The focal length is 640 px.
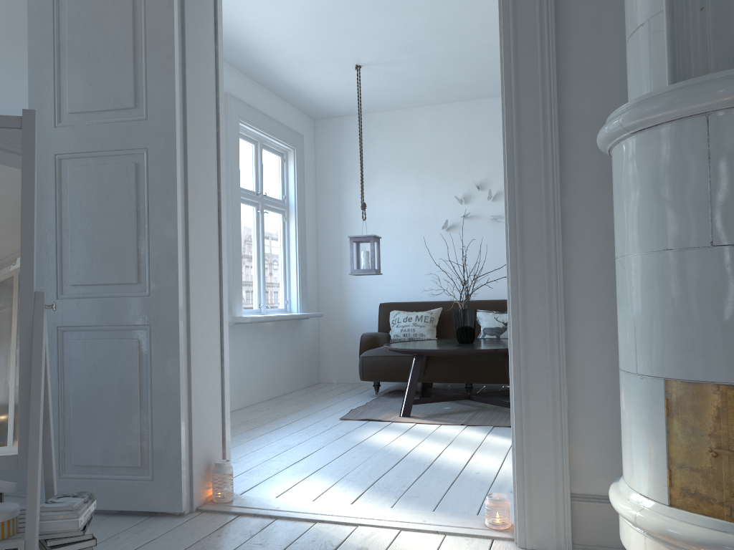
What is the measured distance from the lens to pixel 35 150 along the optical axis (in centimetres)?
206

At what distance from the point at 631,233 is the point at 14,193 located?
6.13 feet

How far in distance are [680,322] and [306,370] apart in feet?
16.8

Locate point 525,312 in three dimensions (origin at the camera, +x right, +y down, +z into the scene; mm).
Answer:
(534, 87, 2138)

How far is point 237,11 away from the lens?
168 inches

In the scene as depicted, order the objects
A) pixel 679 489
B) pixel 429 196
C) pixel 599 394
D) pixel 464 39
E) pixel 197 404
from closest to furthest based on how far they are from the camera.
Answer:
pixel 679 489 → pixel 599 394 → pixel 197 404 → pixel 464 39 → pixel 429 196

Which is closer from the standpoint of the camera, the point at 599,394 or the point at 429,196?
the point at 599,394

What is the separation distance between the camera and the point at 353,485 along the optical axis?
2.91 m

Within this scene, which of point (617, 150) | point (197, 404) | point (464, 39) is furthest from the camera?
point (464, 39)

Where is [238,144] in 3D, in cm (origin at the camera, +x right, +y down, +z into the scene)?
(-104, -115, 515)

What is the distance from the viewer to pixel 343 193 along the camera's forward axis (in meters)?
6.69

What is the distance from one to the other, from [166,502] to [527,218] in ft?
5.80

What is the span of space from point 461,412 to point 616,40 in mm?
3166

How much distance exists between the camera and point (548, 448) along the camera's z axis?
82.9 inches

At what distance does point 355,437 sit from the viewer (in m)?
3.97

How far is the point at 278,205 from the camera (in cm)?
600

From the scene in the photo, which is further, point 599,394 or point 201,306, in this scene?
point 201,306

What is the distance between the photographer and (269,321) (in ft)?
18.1

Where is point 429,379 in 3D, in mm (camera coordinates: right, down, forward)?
(522, 786, 5355)

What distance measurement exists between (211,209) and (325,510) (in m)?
1.36

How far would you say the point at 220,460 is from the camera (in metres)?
2.73

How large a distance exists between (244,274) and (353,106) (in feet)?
7.02
